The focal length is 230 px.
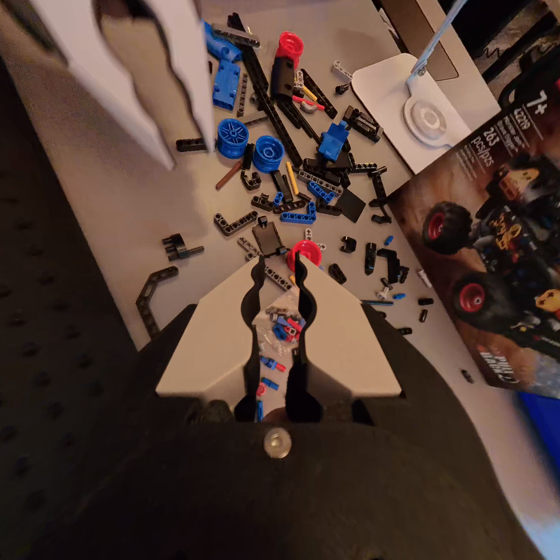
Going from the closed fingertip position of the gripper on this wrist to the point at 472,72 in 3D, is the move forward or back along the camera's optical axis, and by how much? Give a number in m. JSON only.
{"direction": "forward", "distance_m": 0.277}

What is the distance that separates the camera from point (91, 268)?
0.182 m

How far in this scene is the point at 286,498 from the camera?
0.042 meters

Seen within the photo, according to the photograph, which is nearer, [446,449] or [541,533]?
[446,449]

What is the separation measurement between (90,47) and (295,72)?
0.263m

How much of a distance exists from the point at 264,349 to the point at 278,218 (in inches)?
5.31

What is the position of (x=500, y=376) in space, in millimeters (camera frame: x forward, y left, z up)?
(265, -249, -109)

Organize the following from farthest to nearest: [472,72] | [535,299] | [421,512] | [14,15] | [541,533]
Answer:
1. [472,72]
2. [541,533]
3. [535,299]
4. [14,15]
5. [421,512]

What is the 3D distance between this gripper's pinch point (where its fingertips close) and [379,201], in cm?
19.9

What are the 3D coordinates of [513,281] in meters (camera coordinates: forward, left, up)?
(0.218, -0.217, -0.001)

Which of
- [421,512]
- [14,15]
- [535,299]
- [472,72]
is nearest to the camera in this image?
[421,512]

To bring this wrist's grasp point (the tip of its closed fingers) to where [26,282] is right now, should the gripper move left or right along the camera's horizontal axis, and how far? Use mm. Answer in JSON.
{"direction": "left", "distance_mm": 173}

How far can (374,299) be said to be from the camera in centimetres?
26.4

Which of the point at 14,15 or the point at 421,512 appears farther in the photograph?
the point at 14,15

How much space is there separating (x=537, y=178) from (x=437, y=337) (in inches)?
6.94

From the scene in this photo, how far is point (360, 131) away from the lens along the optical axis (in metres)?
0.311

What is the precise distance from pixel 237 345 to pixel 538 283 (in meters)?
0.271

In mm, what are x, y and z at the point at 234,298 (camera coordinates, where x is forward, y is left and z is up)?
(97, 19, -8)

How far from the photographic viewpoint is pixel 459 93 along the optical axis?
402mm

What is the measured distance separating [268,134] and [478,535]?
0.315 meters

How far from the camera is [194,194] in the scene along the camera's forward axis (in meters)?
0.229

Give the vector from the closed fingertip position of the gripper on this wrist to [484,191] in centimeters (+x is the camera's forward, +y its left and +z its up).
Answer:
(5.8, -18.3, 6.4)

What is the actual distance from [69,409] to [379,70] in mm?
521

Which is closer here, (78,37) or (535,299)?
(78,37)

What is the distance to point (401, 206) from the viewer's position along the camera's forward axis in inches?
11.23

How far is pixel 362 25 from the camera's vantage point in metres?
0.362

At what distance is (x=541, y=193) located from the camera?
0.181m
